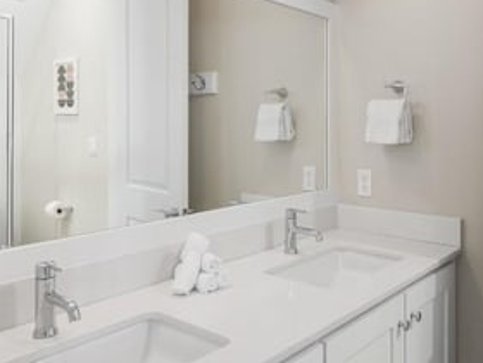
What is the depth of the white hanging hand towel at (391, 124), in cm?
200.8
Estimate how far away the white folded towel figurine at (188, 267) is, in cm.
141.4
